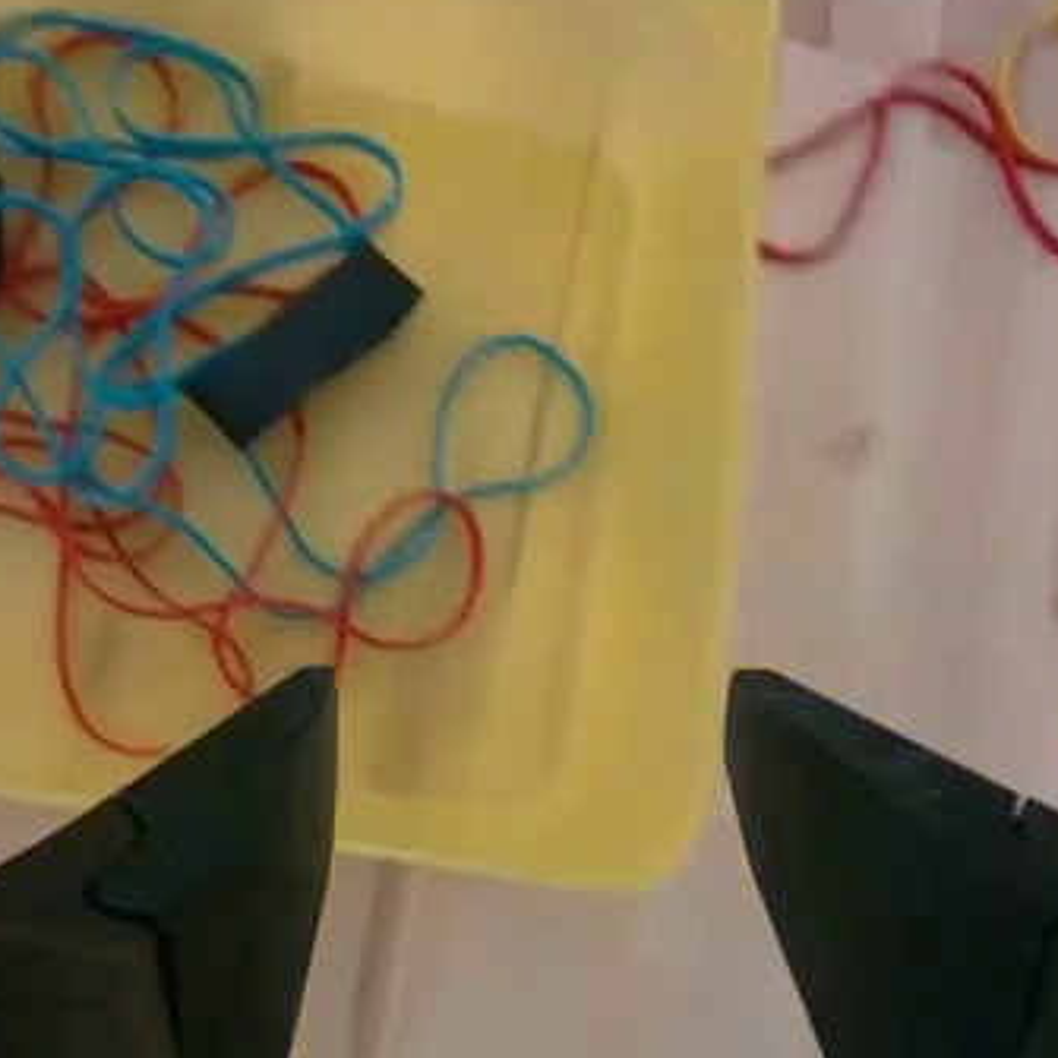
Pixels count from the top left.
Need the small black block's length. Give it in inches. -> It's 2.1 in long.
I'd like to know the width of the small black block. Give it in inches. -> Probably around 0.7 in.
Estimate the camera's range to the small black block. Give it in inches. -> That's 8.7 in.
